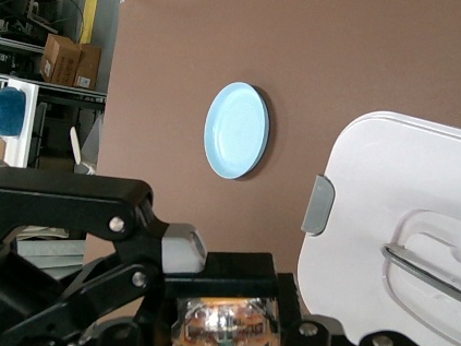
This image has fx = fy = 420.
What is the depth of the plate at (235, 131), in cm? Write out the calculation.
True size ≈ 18.3 cm
Edges: (236, 82), (236, 177)
Apparent size = 177 - 82 = 95 px
Depth = focal length * true size / apparent size = 420 * 18.3 / 95 = 80.9 cm
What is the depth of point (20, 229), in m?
0.145
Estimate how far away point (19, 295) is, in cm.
14.2
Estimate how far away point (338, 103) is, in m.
0.650
